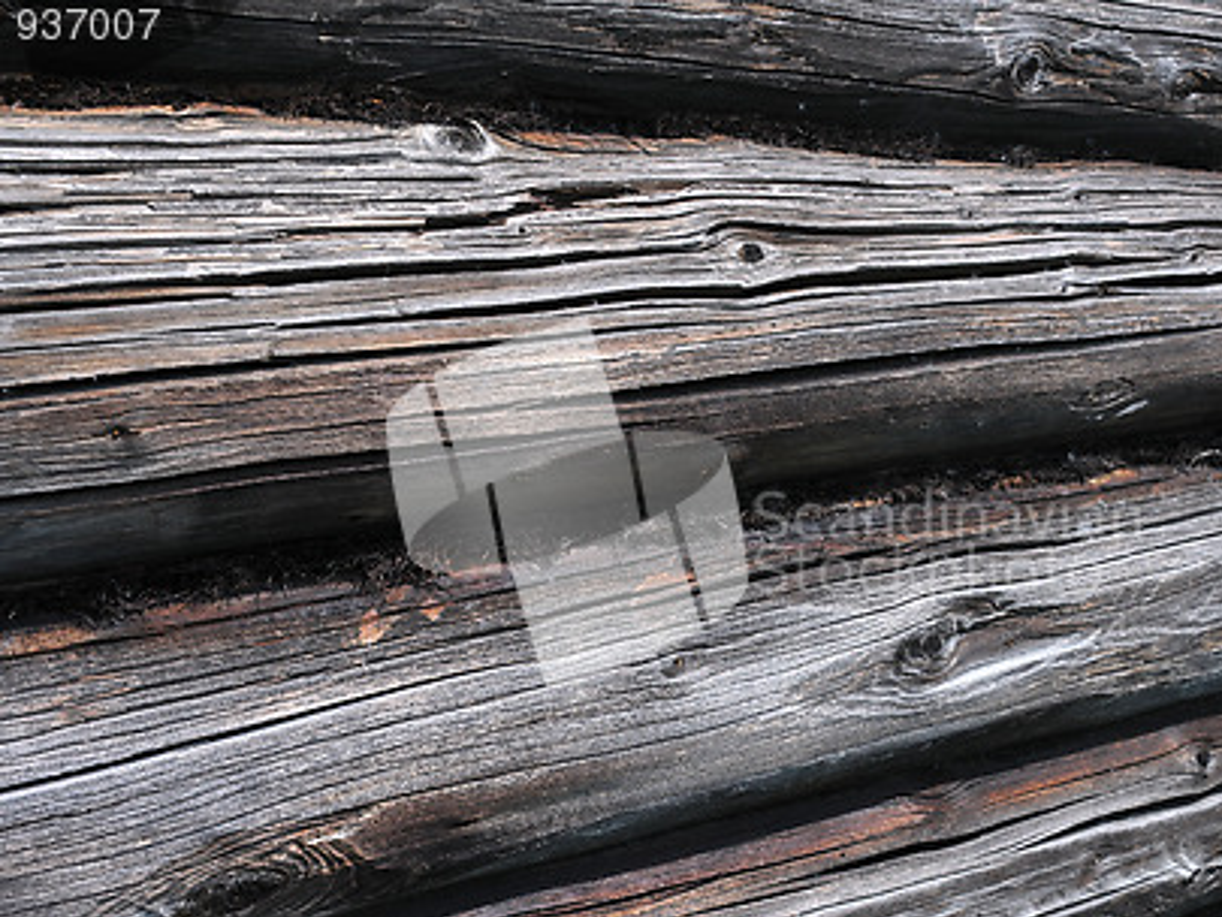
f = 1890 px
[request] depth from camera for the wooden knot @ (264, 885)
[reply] Looks like 968 mm.
